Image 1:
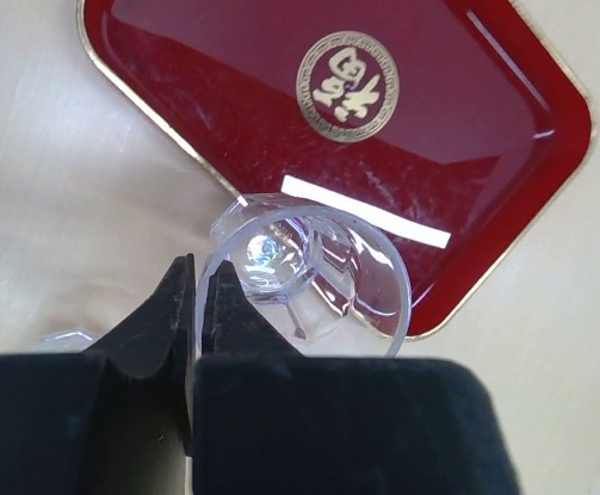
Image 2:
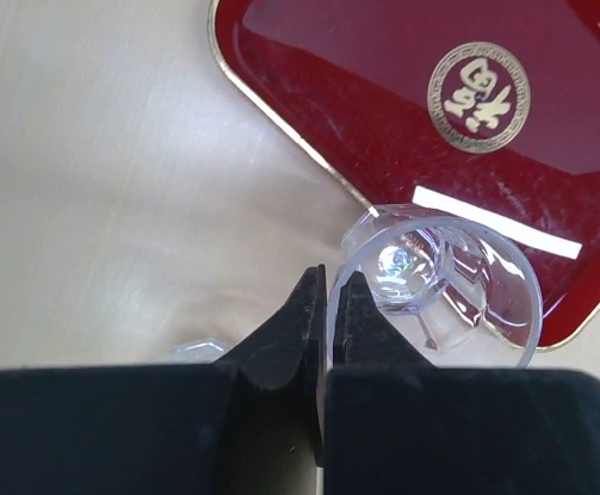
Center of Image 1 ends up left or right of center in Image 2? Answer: Right.
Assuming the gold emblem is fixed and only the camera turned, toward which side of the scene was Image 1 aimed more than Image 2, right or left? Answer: Right.
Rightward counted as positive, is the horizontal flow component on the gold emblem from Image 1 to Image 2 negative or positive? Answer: Positive.
